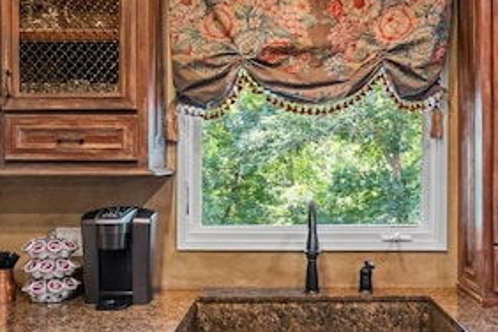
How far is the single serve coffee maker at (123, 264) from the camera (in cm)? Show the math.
Opposite edges: (117, 206), (117, 308)
Physical size ~ 33.3 cm
Apparent size = 308 - 206 = 102 px
Focal length ~ 650 px
Depth = focal length * physical size / apparent size = 650 * 33.3 / 102 = 212.2 cm
